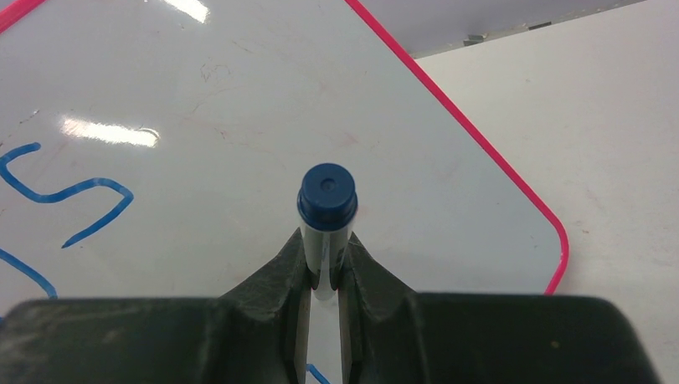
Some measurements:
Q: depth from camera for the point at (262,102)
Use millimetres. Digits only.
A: 173
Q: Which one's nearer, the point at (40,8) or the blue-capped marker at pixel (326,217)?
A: blue-capped marker at pixel (326,217)
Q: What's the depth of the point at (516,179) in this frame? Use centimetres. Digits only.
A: 22.2
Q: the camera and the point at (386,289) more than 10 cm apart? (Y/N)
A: N.
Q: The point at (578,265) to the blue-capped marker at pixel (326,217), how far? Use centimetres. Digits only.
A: 25.8
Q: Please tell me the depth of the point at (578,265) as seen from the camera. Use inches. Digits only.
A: 9.9
